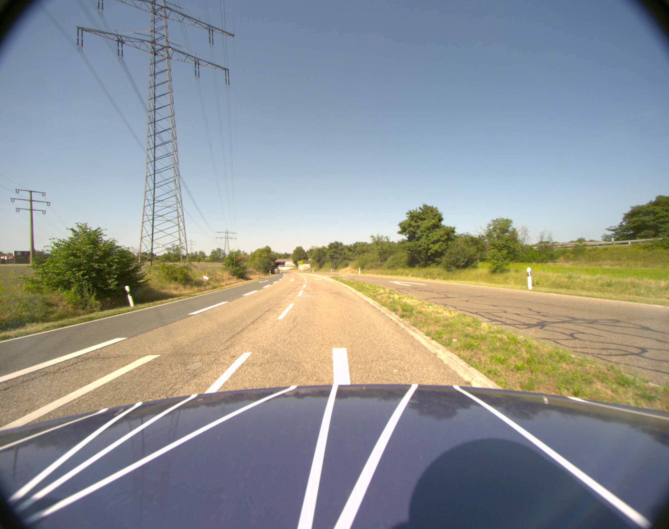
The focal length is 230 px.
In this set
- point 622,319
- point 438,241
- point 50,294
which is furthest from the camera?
point 438,241

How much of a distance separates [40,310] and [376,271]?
122 ft

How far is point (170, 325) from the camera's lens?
292 inches

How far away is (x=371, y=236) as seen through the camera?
44131 mm

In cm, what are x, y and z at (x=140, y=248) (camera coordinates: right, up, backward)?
(-3298, 305, -3959)

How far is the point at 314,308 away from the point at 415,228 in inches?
910

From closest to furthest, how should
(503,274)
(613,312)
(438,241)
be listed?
1. (613,312)
2. (503,274)
3. (438,241)

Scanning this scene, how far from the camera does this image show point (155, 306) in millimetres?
11882

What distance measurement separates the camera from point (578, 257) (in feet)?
123

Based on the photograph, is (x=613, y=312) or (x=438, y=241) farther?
(x=438, y=241)

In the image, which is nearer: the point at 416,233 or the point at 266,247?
the point at 416,233

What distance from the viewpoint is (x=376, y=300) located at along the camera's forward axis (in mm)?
10247

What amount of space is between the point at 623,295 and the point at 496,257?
8.46 metres

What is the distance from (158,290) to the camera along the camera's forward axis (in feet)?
54.8

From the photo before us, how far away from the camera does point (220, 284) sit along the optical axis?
2514cm

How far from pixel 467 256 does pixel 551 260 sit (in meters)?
29.3

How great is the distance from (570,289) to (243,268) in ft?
119

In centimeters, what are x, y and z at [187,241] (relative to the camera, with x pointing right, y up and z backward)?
(-2984, 523, -4718)

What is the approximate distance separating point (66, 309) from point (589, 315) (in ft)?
63.9

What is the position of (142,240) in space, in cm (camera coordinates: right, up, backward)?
(-3321, 456, -4041)

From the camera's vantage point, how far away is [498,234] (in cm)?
1818

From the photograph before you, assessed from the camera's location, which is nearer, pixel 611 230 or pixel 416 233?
pixel 416 233

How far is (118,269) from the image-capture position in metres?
12.3
